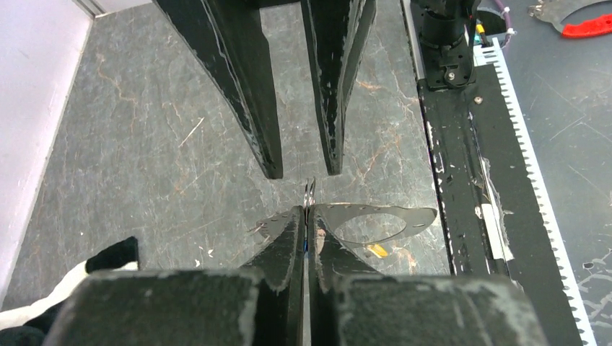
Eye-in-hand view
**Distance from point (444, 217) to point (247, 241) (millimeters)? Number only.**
276

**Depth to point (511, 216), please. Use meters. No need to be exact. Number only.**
0.39

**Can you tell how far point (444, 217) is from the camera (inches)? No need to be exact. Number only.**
16

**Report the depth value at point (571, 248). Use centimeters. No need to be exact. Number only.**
36

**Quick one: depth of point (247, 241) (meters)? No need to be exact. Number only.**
0.46

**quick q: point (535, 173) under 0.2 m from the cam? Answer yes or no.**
no

